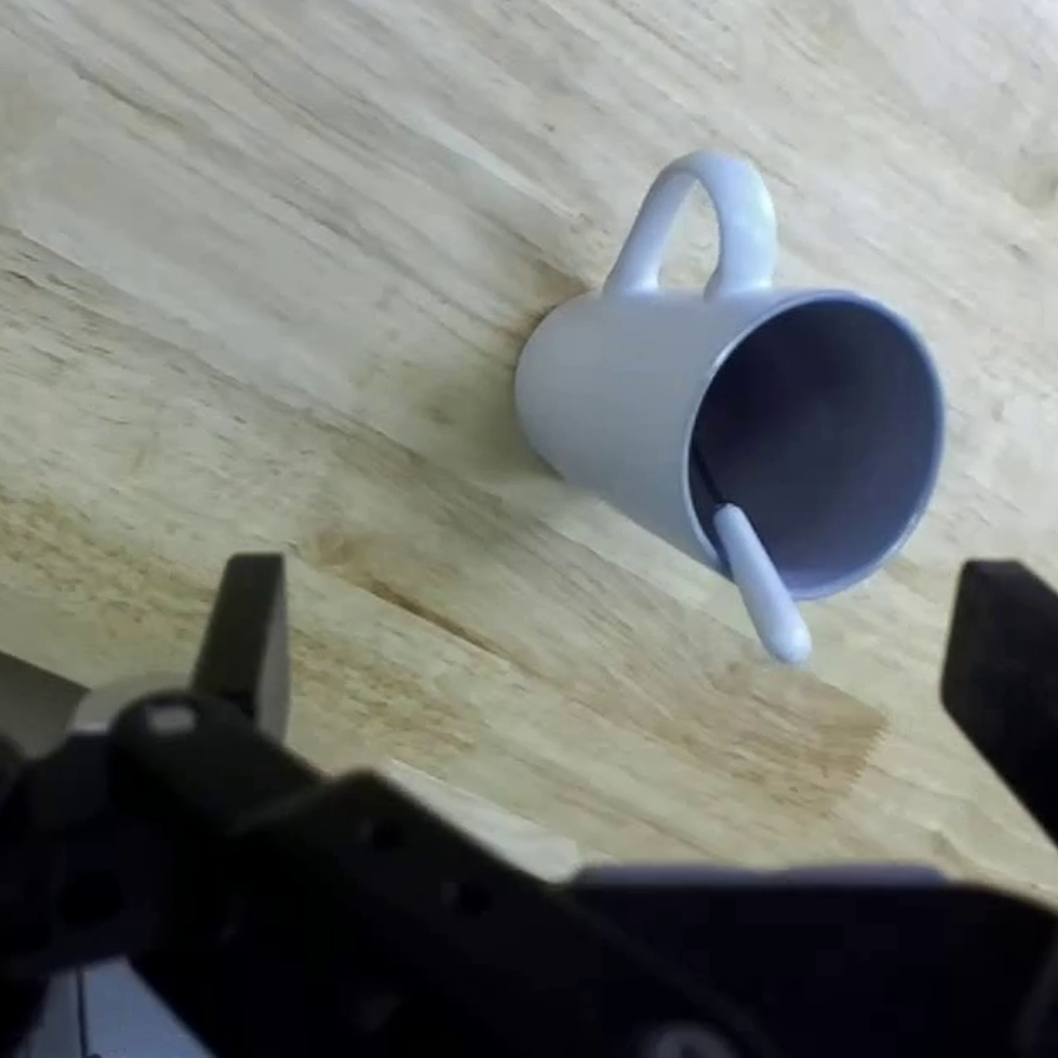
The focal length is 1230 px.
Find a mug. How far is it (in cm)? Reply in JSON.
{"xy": [800, 482], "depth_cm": 38.4}
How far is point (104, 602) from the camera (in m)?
0.408
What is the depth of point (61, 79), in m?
0.372
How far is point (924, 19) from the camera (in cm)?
45.9
